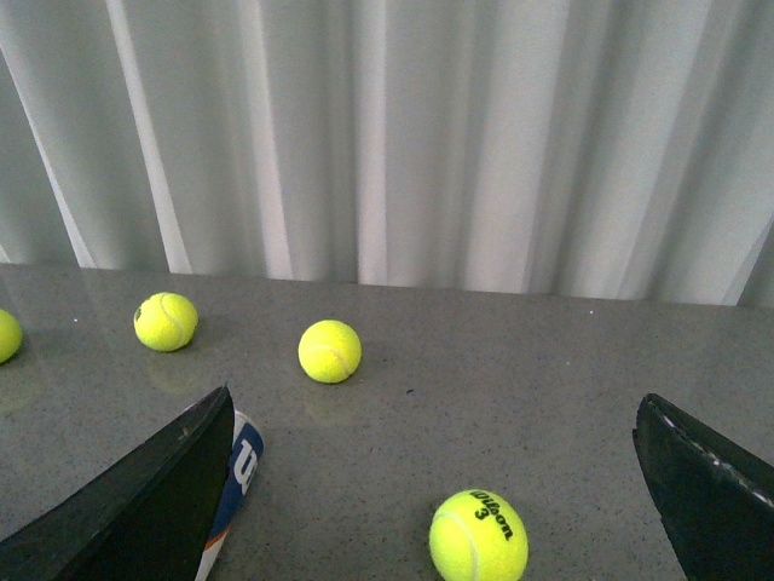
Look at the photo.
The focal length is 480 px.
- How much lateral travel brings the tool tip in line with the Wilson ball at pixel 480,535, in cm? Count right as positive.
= +5.1
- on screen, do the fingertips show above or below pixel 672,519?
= above
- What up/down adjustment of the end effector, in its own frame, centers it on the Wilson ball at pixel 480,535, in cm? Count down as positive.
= +21.3
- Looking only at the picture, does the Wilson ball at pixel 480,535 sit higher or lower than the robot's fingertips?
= lower
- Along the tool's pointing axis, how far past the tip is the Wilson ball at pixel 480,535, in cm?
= 11.1
